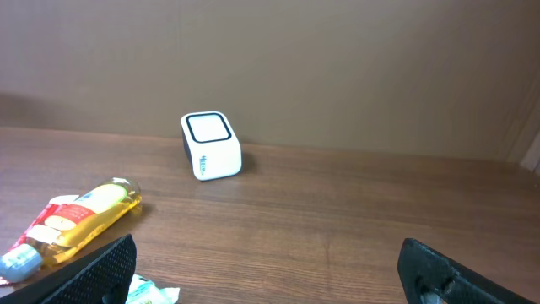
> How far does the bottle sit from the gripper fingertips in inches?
12.3 inches
